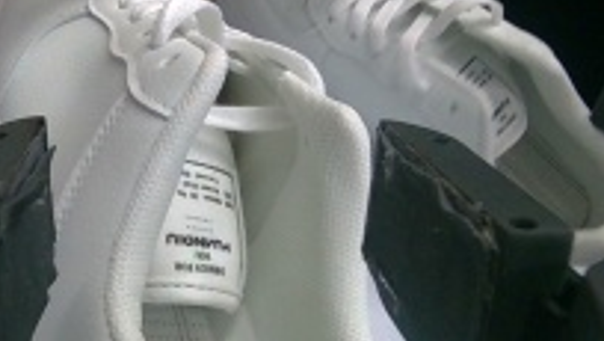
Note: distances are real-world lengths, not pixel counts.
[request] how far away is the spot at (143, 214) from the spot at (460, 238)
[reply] about 66 millimeters
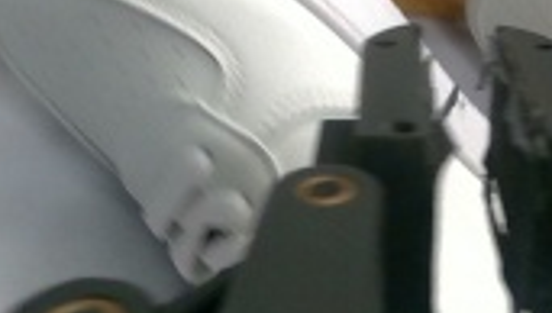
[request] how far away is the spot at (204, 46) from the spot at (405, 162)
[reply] about 116 millimeters
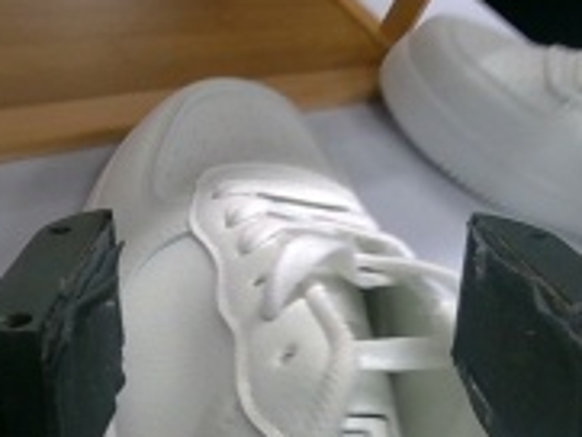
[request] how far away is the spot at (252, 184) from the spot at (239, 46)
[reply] about 208 millimeters
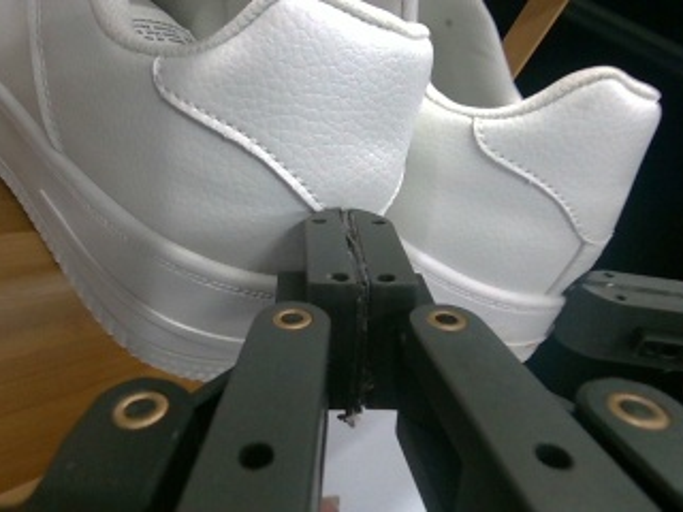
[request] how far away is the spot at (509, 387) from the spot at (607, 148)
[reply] about 106 millimeters
